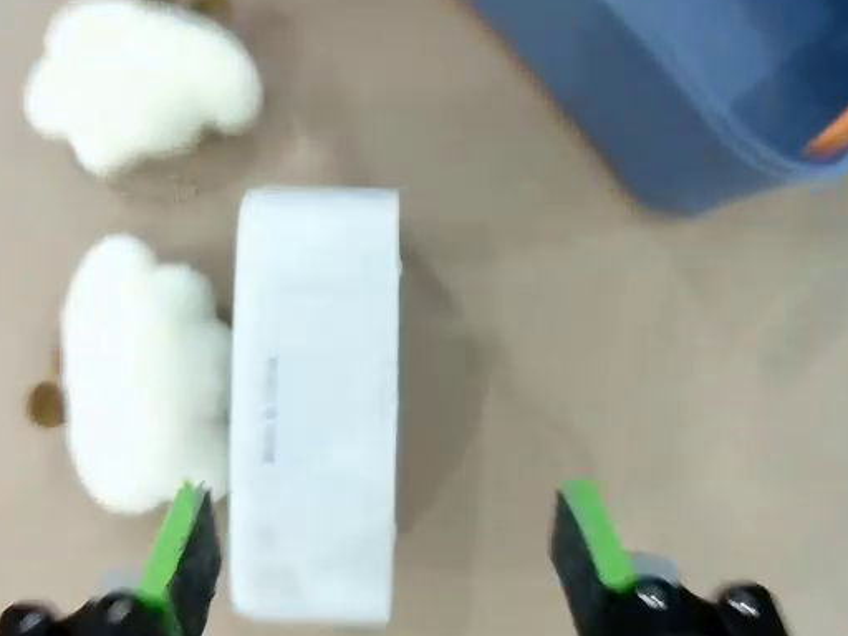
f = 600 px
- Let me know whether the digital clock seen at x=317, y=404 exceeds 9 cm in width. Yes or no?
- No.
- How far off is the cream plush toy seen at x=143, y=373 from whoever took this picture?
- The camera's distance to the cream plush toy seen at x=143, y=373 comes out to 19.8 cm.
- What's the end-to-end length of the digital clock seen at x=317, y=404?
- Judging from the image, the digital clock seen at x=317, y=404 is about 12.8 cm long.
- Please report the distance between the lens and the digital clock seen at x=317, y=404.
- From the viewpoint of this photo, the digital clock seen at x=317, y=404 is 16.6 cm away.
